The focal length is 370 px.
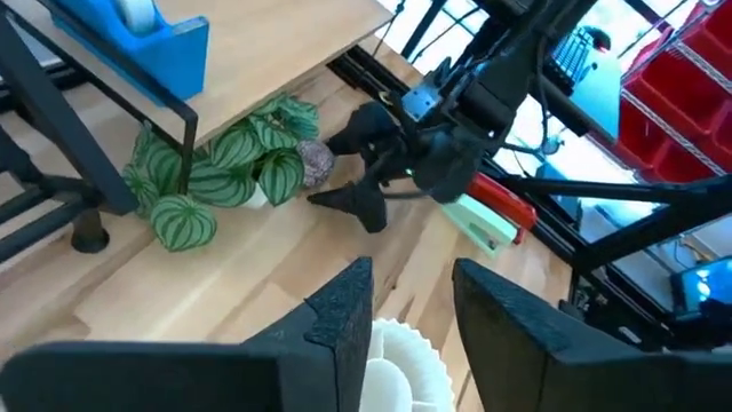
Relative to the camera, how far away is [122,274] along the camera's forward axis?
352mm

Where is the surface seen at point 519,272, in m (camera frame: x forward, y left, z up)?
(0.615, -0.251, -0.105)

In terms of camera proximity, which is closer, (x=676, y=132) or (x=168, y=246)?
(x=168, y=246)

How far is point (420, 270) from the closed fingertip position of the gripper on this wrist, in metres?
0.424

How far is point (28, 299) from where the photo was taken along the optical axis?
31.1 cm

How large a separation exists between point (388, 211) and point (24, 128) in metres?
0.429

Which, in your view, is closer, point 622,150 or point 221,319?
point 221,319

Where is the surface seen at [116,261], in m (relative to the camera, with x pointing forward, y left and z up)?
(0.355, 0.245, -0.050)

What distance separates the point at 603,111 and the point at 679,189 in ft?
1.735

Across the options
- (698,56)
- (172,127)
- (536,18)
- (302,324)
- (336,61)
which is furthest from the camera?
(698,56)

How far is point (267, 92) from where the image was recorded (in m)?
0.346

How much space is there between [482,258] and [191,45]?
49.2 centimetres

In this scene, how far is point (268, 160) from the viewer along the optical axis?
0.348 meters

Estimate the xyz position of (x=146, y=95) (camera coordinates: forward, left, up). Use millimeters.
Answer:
(269, 163, 84)

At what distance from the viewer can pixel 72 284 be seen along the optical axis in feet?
1.084

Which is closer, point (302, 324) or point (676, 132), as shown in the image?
point (302, 324)

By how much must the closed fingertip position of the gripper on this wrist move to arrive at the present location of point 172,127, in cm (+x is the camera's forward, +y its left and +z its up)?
(16.1, 15.5, 8.0)

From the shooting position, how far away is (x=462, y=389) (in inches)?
17.96

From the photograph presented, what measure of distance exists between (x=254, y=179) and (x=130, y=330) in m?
0.177

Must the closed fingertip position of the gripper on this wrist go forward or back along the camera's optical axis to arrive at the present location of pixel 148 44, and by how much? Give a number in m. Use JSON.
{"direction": "forward", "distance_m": 0.138}

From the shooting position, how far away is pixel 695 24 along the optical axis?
2284 mm

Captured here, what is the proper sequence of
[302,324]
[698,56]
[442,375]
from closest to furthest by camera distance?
1. [302,324]
2. [442,375]
3. [698,56]

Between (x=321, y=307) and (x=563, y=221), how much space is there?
0.739 metres

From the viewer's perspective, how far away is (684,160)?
2.396m

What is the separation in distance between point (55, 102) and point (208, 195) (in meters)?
0.147

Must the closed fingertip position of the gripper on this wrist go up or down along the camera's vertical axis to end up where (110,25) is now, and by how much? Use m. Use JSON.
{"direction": "up", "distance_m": 0.143}

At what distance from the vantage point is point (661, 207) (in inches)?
22.89
